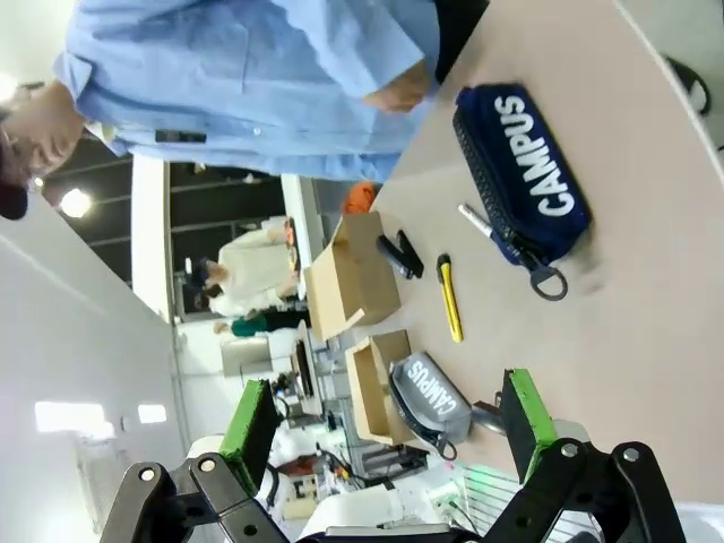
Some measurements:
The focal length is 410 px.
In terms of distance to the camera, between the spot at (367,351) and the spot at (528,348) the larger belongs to the spot at (367,351).
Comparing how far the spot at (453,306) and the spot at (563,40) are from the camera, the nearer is the spot at (563,40).
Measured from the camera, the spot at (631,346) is 13.0in away.
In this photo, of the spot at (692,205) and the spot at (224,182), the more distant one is the spot at (224,182).
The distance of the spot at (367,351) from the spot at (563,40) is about 33.4in.
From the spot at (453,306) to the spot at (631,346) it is 13.8in.
